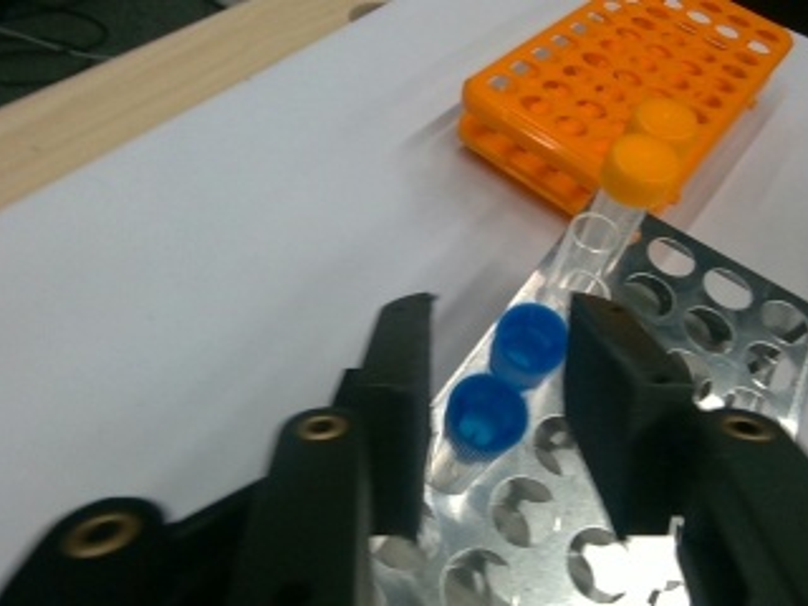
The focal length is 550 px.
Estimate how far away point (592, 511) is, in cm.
15.2
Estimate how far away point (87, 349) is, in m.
0.23
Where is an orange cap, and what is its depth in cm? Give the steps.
Location: (640, 167)
Endpoints: (623, 204), (655, 140)
Apparent size = √((655 − 623)² + (204 − 140)²) = 72 px
True size ≈ 2.1 cm
Depth = focal length × true size / apparent size = 550 × 2.1 / 72 = 16.0 cm
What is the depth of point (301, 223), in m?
0.29
